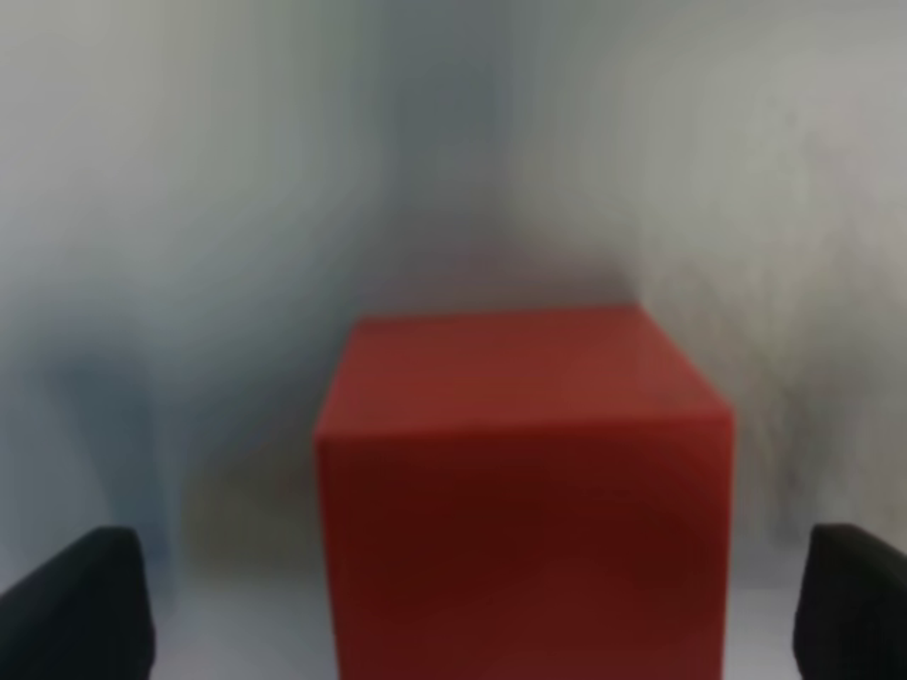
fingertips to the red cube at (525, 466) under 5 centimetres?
yes

